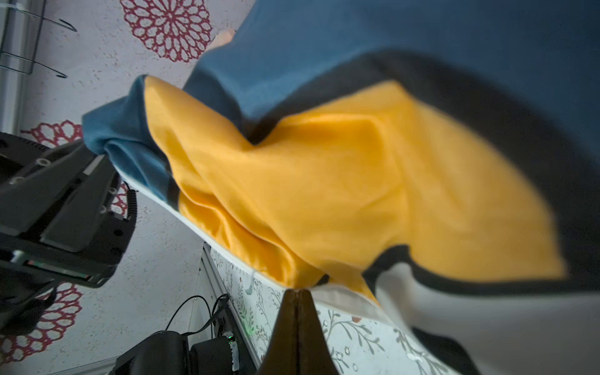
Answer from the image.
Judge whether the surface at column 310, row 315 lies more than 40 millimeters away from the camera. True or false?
True.
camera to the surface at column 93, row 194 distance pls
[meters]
It's roughly 0.12 meters from the lens.
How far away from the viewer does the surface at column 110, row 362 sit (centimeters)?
The camera is 51 centimeters from the surface at column 110, row 362.
